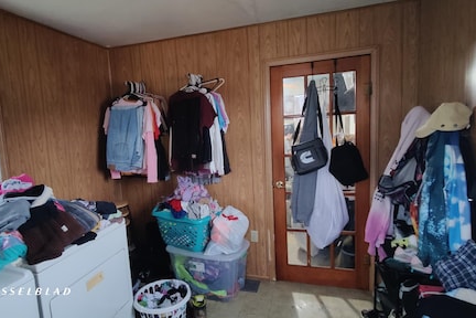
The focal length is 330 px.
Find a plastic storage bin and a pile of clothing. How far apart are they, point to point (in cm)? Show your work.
Plastic storage bin: at (211, 272), depth ≈ 283.6 cm
Pile of clothing: at (33, 223), depth ≈ 187.4 cm
Offset across the image ≈ 116.4 cm
Depth offset = 283.6 - 187.4 = 96.2 cm
Distance = sqrt(offset across the image^2 + depth offset^2) = sqrt(116.4^2 + 96.2^2) = 151.0 cm
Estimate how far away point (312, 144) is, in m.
2.789
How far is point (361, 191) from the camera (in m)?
2.841
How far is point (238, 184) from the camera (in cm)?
315.0
